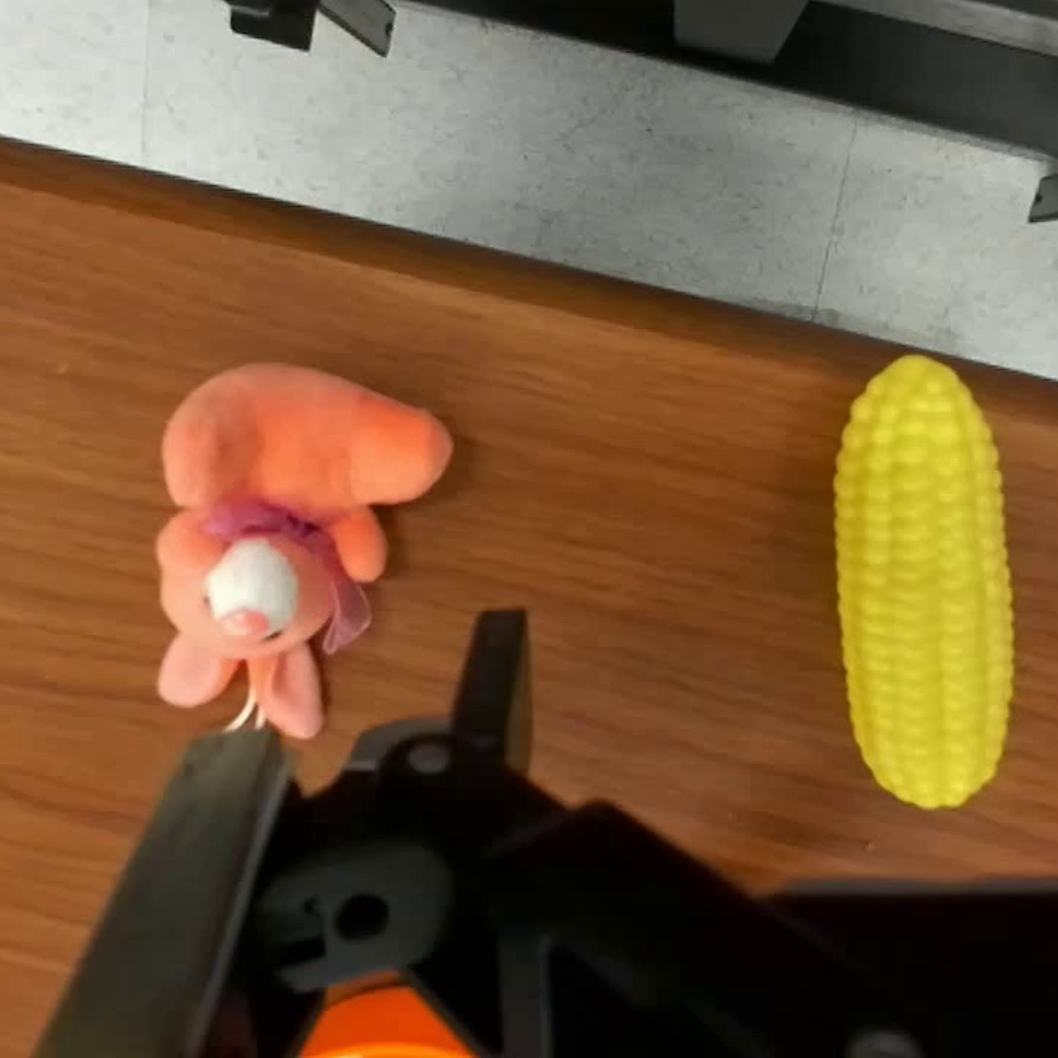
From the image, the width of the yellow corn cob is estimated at 0.032 m.
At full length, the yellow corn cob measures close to 0.089 m.
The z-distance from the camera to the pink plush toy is 0.212 m.
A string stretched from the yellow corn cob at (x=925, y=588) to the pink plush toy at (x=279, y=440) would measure 0.127 m.
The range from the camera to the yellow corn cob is 0.200 m.
